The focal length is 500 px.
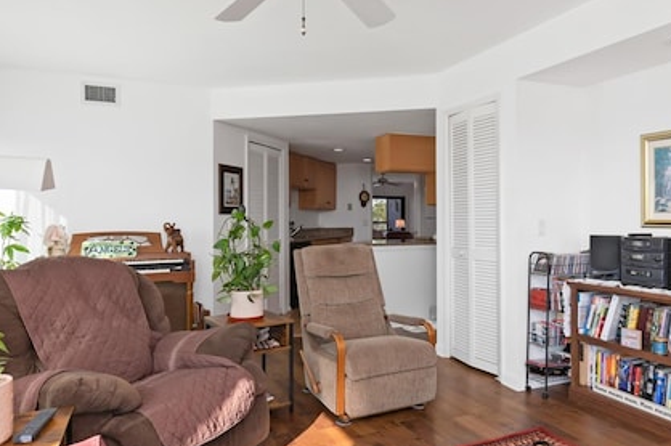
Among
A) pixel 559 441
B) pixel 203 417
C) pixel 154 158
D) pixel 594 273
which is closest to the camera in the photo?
pixel 203 417

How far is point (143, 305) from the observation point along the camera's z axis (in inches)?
111

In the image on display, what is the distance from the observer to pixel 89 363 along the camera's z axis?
2.30 meters

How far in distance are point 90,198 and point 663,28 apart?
14.3ft

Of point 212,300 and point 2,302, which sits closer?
point 2,302

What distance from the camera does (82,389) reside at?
1841 mm

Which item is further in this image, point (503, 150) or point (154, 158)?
point (154, 158)

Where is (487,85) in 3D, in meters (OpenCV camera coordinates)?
(1.16, -1.05, 3.78)

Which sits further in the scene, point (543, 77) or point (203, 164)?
point (203, 164)

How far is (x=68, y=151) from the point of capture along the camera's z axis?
4416mm

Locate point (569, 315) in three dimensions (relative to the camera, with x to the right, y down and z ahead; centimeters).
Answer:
(160, 63, 337)

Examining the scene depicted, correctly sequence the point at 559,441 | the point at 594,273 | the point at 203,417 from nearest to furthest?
1. the point at 203,417
2. the point at 559,441
3. the point at 594,273

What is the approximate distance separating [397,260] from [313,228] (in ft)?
10.0

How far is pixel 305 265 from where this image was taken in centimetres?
339

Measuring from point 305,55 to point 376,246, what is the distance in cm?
241

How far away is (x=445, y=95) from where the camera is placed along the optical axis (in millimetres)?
4314

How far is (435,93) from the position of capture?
4.43 metres

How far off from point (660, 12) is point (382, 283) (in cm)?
367

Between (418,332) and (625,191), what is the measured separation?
2529 mm

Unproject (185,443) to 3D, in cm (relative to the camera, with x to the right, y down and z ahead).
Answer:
(-59, 87, 201)

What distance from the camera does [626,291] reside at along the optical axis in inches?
115

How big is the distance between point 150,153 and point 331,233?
407cm

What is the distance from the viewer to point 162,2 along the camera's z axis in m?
2.94
